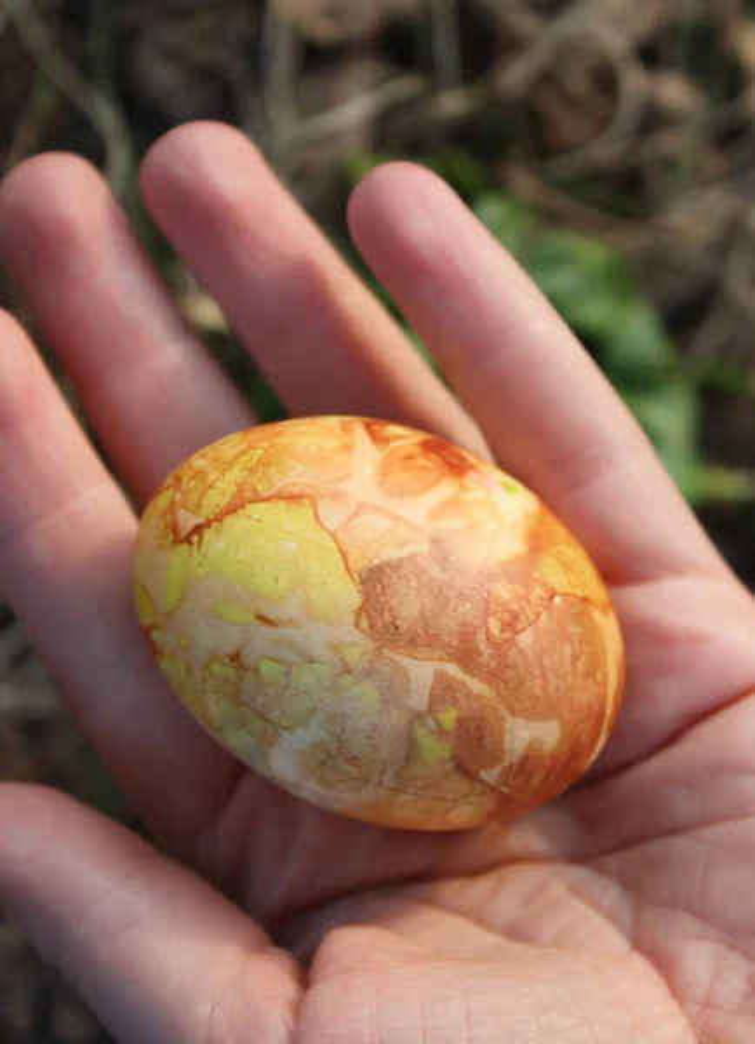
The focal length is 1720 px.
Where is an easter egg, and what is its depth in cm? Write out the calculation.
Location: (378, 622)
Opposite edges: (148, 507), (608, 733)
Size in the image = √((608 − 148)² + (733 − 507)²) = 513 px
Actual size ≈ 5.6 cm
Depth = focal length × actual size ÷ size in the image = 1720 × 5.6 ÷ 513 = 18.8 cm
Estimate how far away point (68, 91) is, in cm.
27.3
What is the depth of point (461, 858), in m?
0.207
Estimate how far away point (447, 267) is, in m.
0.216
